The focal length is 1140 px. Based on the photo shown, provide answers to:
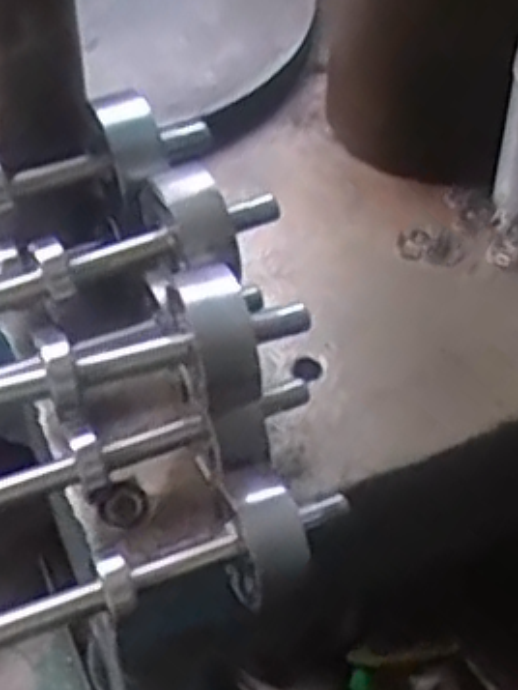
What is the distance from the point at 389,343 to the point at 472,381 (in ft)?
0.137

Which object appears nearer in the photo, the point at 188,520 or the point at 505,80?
the point at 188,520

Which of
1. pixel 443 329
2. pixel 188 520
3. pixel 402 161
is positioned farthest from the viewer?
pixel 402 161

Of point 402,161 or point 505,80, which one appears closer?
point 505,80

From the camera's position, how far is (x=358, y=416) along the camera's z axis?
50.0 cm

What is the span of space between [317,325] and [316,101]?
0.165 m

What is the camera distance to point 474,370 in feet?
1.696

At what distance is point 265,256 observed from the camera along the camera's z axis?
1.839ft

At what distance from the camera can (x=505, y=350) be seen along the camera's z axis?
0.523 meters

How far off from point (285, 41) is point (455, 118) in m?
0.129

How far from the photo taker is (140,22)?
0.650 metres

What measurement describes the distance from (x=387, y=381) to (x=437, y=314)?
4.5 centimetres

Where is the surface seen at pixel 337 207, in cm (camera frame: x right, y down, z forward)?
(4.1, -7.1, 59.1)

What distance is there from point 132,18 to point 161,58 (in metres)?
0.042

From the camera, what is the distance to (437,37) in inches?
20.30

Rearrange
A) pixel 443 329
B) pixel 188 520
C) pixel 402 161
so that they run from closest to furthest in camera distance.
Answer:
pixel 188 520 → pixel 443 329 → pixel 402 161

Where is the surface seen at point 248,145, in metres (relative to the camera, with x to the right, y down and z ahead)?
(-0.006, -0.106, 0.607)

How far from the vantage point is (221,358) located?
40.6 centimetres

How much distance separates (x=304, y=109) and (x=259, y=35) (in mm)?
49

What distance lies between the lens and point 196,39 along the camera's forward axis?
643mm

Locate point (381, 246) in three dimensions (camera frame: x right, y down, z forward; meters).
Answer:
(0.061, -0.049, 0.568)

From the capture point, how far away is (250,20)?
647 mm

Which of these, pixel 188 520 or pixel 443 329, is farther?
pixel 443 329
